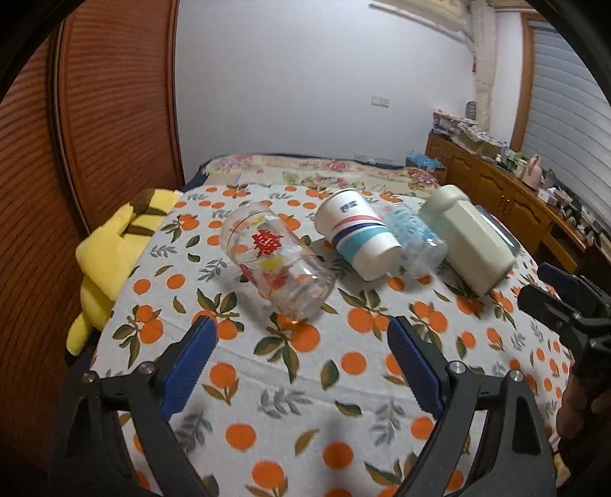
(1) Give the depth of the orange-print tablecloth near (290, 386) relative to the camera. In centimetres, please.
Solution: 15cm or so.
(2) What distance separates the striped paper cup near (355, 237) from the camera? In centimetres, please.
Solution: Approximately 22cm.
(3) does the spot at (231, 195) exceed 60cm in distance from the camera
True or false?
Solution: false
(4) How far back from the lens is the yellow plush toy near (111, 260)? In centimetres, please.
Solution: About 32cm from the camera.
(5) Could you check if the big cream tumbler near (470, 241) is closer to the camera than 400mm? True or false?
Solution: true
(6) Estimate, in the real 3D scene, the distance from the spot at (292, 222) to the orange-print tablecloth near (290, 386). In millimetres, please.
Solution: About 214mm apart.
